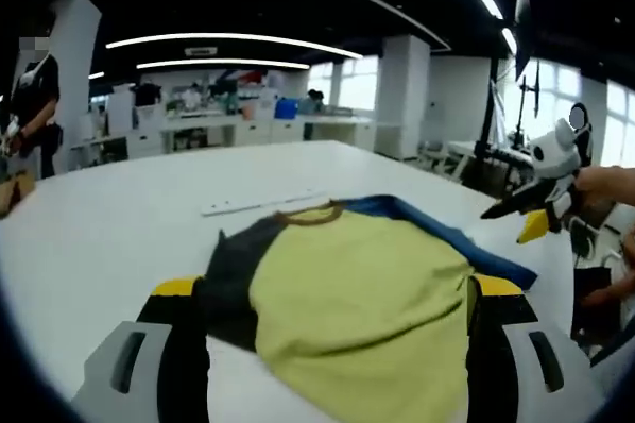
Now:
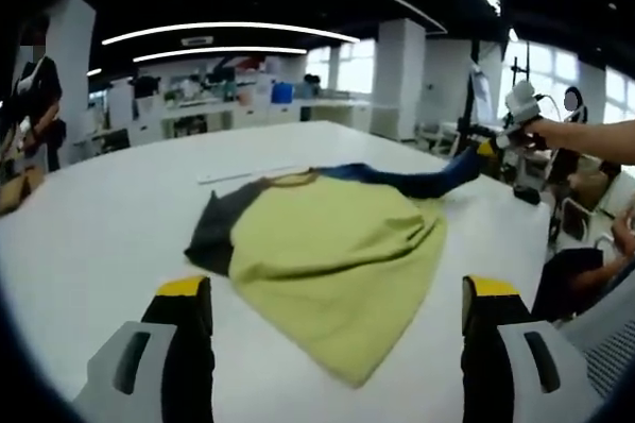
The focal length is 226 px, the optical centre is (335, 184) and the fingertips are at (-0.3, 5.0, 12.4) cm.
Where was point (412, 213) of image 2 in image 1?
[459, 259]
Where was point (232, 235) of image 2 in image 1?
[251, 293]
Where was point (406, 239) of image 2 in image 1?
[455, 290]
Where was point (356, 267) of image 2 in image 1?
[408, 331]
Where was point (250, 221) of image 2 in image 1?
[271, 273]
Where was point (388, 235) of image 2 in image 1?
[436, 288]
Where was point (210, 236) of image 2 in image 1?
[225, 296]
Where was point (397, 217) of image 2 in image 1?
[444, 265]
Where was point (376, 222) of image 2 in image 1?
[420, 272]
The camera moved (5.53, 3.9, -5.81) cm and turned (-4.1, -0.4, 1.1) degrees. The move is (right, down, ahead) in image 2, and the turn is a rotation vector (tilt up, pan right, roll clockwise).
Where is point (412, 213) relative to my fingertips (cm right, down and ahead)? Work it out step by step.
Match in image 1: (459, 259)
Lens distortion: too large to triangulate
Depth by eye: about 34.8 cm
Right of the camera: about 12.4 cm
Down from the camera: about 4.5 cm
From the fingertips = (right, down, depth) - fingertips = (12.4, 4.5, 34.8) - (-0.3, 5.0, 12.4) = (12.7, -0.5, 22.4) cm
Between the fingers? no
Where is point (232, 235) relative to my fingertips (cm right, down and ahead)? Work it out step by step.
Match in image 1: (251, 293)
Lens distortion: too large to triangulate
Depth by eye: about 29.4 cm
Right of the camera: about -14.9 cm
Down from the camera: about 7.2 cm
From the fingertips = (right, down, depth) - fingertips = (-14.9, 7.2, 29.4) - (-0.3, 5.0, 12.4) = (-14.6, 2.2, 17.0) cm
Between the fingers? no
